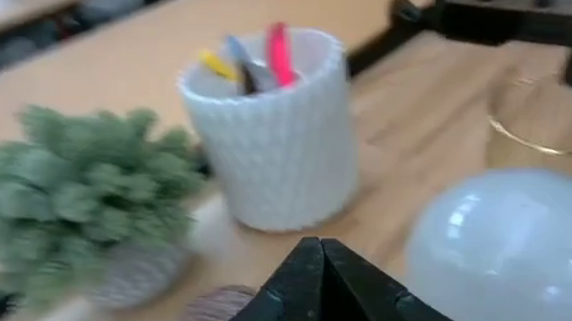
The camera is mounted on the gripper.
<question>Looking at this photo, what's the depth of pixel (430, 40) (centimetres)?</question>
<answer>57.3</answer>
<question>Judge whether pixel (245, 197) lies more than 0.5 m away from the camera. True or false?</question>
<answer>false</answer>
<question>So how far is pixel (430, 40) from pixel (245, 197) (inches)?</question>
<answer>15.8</answer>
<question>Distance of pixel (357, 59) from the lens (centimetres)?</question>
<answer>56.3</answer>
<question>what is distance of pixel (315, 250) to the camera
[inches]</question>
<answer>3.6</answer>
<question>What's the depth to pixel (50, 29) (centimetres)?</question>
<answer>194.6</answer>
